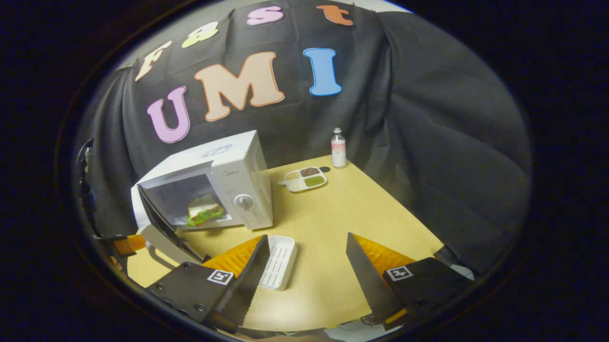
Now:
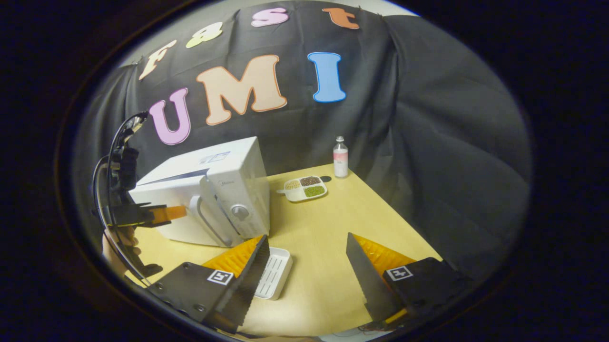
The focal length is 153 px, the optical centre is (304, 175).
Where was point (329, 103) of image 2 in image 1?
[325, 96]
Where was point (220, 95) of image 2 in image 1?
[218, 92]
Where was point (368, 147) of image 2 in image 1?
[365, 138]
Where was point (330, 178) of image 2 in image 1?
[329, 169]
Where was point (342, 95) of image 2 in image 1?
[338, 88]
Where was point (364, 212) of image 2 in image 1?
[364, 199]
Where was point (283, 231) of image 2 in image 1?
[286, 220]
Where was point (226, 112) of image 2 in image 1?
[225, 108]
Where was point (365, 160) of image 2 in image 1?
[362, 151]
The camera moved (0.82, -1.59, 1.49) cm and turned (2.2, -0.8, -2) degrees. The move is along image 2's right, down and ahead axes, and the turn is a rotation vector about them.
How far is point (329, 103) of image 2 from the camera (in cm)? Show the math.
Same point in image 1: (325, 96)
Lens distortion: too large to triangulate
Depth ≈ 60.1 cm
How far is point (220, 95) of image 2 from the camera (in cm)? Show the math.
Same point in image 1: (218, 92)
Lens distortion: too large to triangulate
Depth ≈ 47.0 cm
